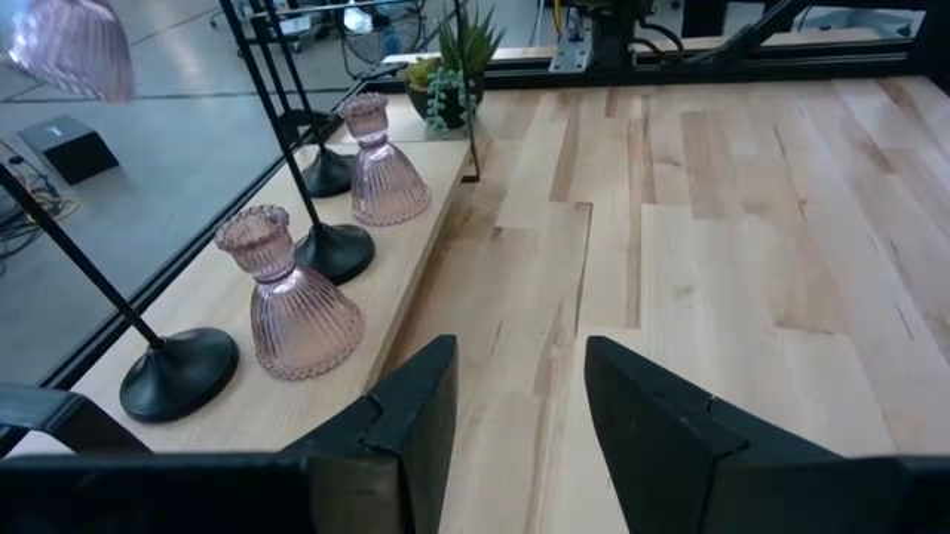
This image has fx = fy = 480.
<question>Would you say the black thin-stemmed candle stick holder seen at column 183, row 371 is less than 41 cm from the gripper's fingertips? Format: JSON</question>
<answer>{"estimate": true}</answer>
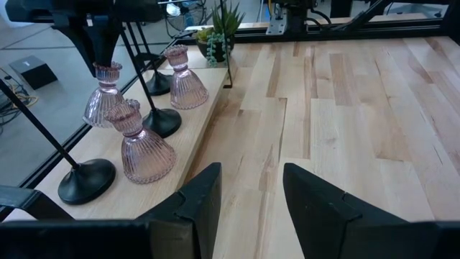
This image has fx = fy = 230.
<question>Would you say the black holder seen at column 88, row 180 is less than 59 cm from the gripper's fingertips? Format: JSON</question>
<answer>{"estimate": true}</answer>
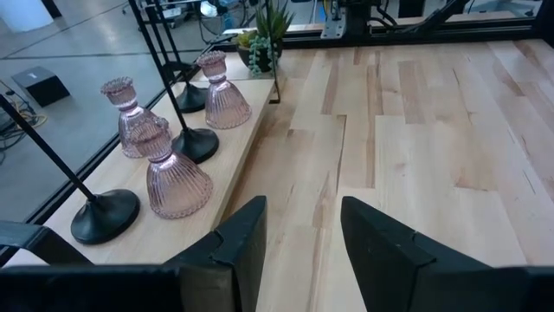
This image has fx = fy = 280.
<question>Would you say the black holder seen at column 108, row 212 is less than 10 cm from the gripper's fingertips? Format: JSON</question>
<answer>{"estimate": false}</answer>
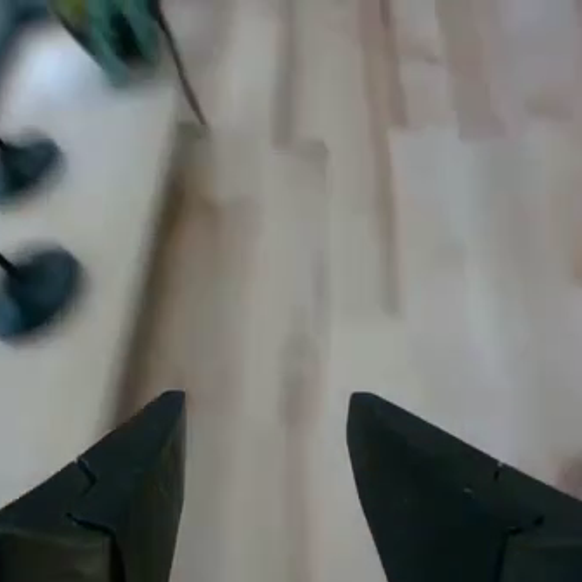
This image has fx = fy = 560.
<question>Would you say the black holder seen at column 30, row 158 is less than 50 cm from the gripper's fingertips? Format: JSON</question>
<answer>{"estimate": true}</answer>
